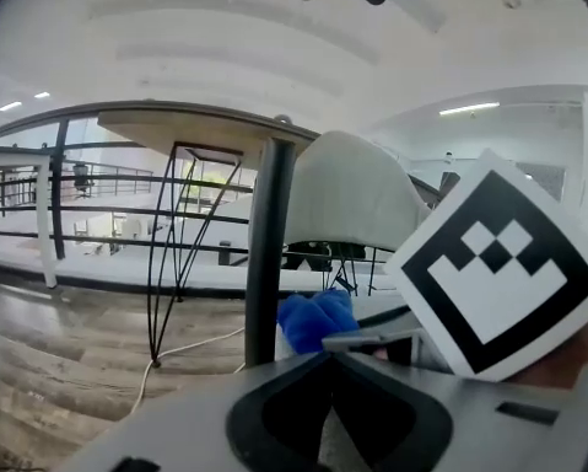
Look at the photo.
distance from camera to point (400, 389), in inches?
1.9 in
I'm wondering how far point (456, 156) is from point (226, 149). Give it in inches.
171.7 in
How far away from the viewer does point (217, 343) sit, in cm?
67.4 cm
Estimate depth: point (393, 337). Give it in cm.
7.2 cm
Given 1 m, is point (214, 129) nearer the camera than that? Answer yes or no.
Yes
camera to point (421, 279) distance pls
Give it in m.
0.058 m
